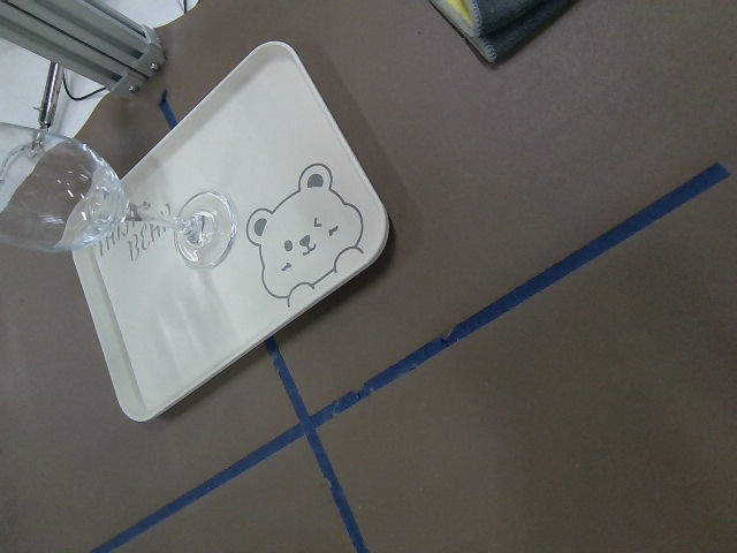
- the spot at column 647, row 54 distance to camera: 32.5 centimeters
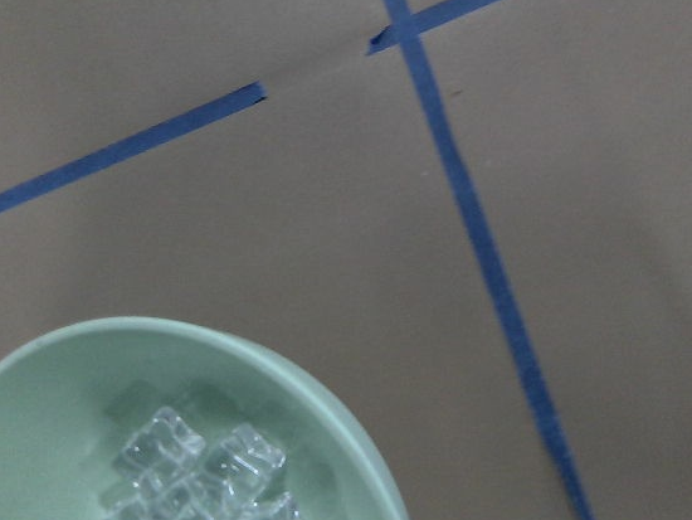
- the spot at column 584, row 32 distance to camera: 25.8 centimeters
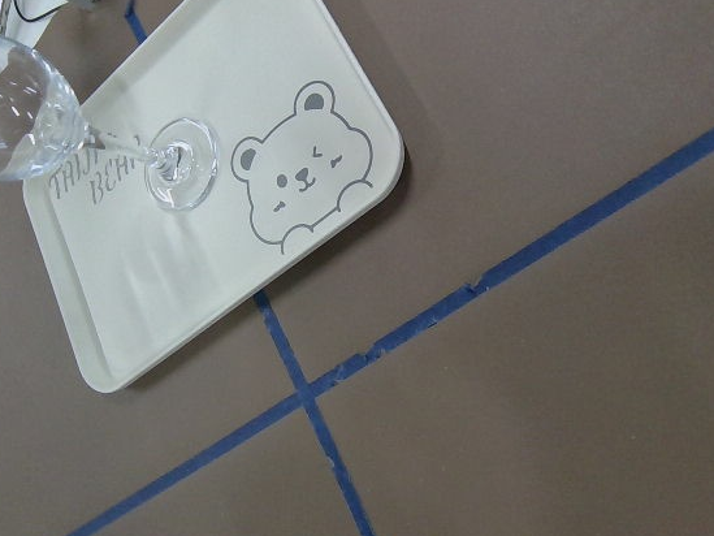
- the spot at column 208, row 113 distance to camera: 44.3 centimeters
